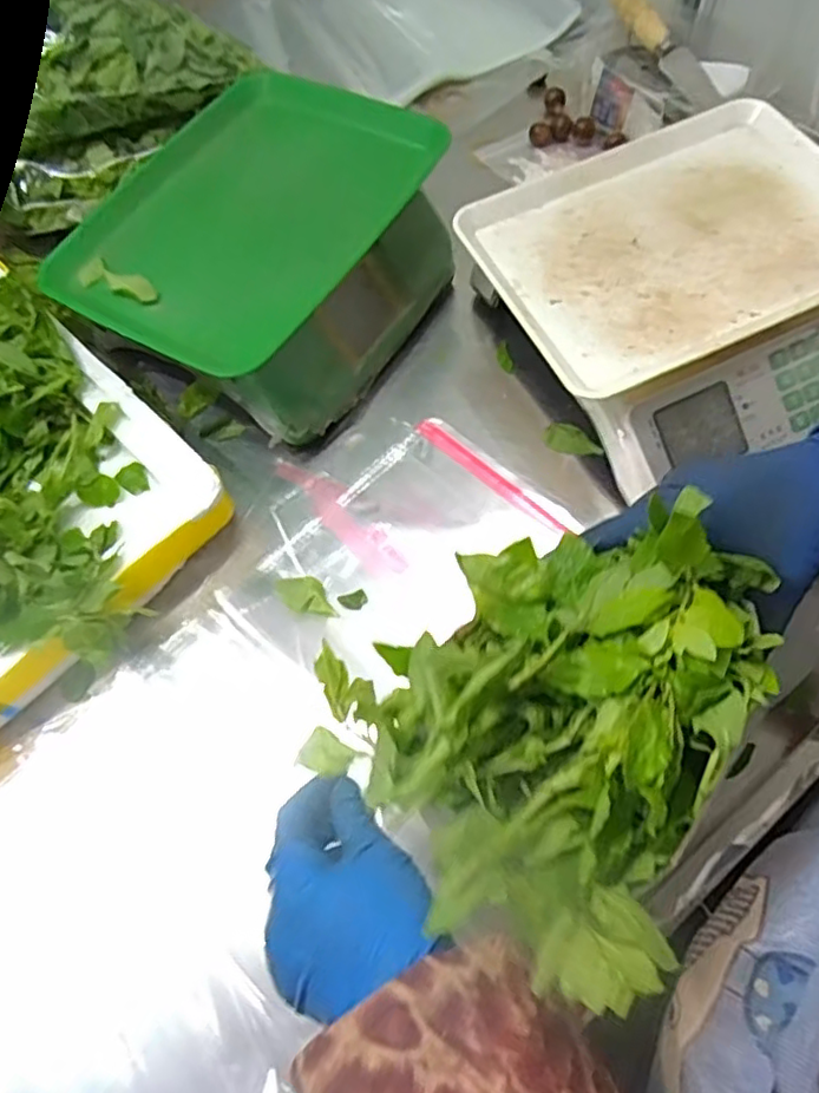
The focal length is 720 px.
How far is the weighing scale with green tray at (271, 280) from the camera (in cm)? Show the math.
Endpoints: (428, 115), (219, 390)
Actual size ≈ 29.0 cm
Size in pixels = sqrt((428 - 219)^2 + (390 - 115)^2) = 345 px
Depth = focal length * actual size / size in pixels = 720 * 29.0 / 345 = 60.5 cm
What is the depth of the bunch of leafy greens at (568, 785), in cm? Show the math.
Endpoints: (655, 501), (655, 996)
Actual size ≈ 21.6 cm
Size in pixels = 996 - 501 = 495 px
Depth = focal length * actual size / size in pixels = 720 * 21.6 / 495 = 31.4 cm
